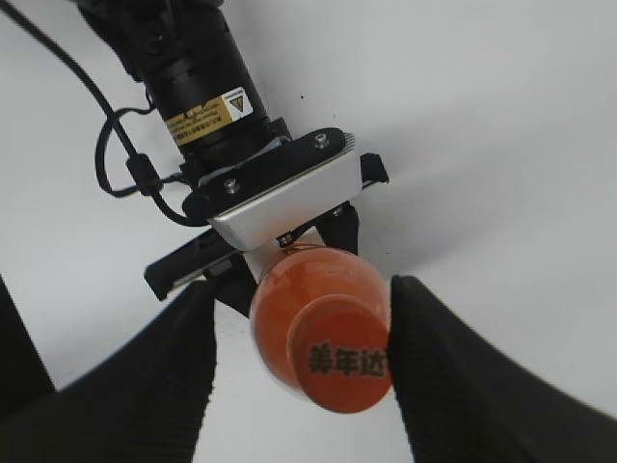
Q1. Depth comparison between point [190, 111] and point [158, 214]: which is farther?
A1. point [158, 214]

Q2. Judging by depth only, is point [366, 369] nearer to the viewer than point [87, 254]? True or false?
A2. True.

Q3. Let me know whether point [414, 305] is farther from the camera than 8 in. True or false?
A3. False.

Q4. Would point [328, 56] be more than 29 in from the camera in this shot? True or false?
A4. False.

Q5. Estimate the distance that separates point [252, 430] and point [87, 254]. [inches]
A5. 7.2

Q6. Tell me the distance between the camera and point [252, 430]. [inches]
A6. 14.0

